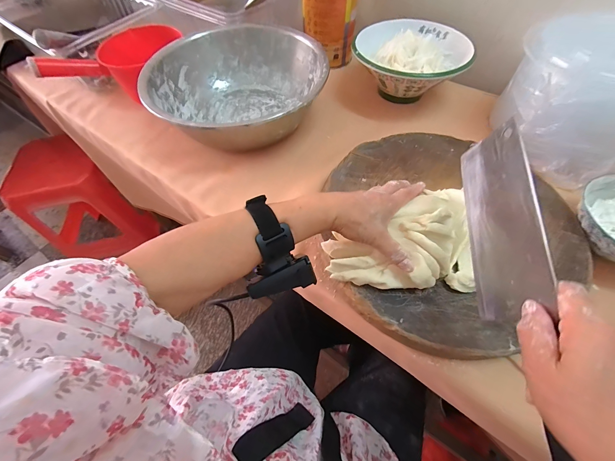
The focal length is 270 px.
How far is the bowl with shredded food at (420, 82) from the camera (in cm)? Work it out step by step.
Opposite edges: (352, 51), (475, 51)
Real size ~ 26.5 cm
Apparent size = 475 - 352 = 123 px
Depth = focal length * real size / apparent size = 270 * 26.5 / 123 = 58.2 cm
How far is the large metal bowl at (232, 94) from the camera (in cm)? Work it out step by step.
Opposite edges: (136, 85), (324, 85)
Real size ~ 38.1 cm
Apparent size = 324 - 136 = 188 px
Depth = focal length * real size / apparent size = 270 * 38.1 / 188 = 54.7 cm
